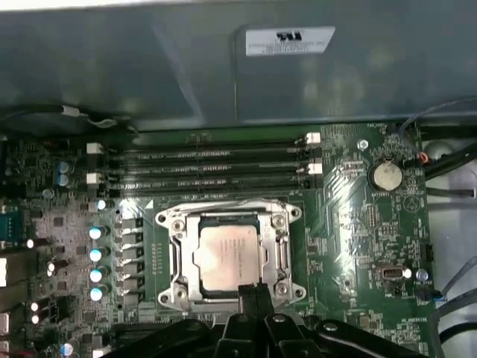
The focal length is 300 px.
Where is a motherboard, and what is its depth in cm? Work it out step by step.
Location: (139, 230)
Edge pixels: (216, 130), (217, 317)
Size in pixels = sqrt((217 - 216)^2 + (317 - 130)^2) = 187 px
True size: about 13.1 cm
Distance from the camera = focal length * true size / size in pixels = 300 * 13.1 / 187 = 21.0 cm
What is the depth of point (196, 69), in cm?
12.9
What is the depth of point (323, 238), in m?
0.209
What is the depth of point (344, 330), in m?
0.105
